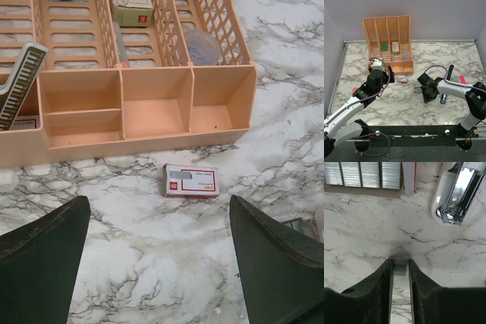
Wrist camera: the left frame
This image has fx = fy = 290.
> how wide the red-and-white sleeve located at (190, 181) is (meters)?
It's about 0.038 meters across.
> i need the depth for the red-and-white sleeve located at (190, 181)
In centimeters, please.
Its depth is about 35.8 centimeters.
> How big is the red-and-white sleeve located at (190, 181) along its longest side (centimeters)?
It's 6.9 centimeters long.
